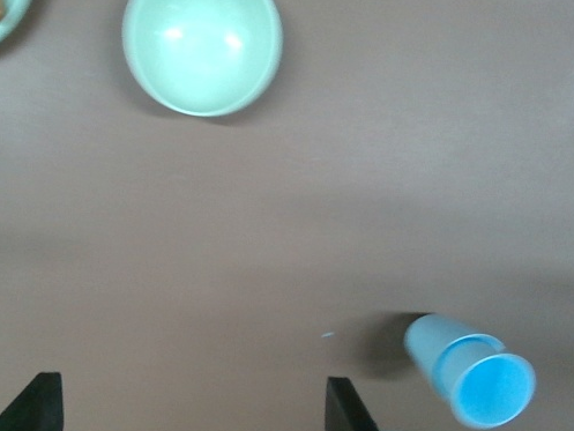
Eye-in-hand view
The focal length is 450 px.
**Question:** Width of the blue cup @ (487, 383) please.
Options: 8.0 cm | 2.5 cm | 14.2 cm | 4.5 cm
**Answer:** 8.0 cm

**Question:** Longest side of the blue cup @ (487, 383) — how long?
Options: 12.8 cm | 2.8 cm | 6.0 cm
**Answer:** 12.8 cm

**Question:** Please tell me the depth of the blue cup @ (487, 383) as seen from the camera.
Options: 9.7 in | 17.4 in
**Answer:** 17.4 in

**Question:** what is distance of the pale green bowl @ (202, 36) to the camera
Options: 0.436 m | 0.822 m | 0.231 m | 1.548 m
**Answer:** 0.436 m

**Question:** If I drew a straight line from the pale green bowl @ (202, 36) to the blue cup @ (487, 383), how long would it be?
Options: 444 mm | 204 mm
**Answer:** 444 mm

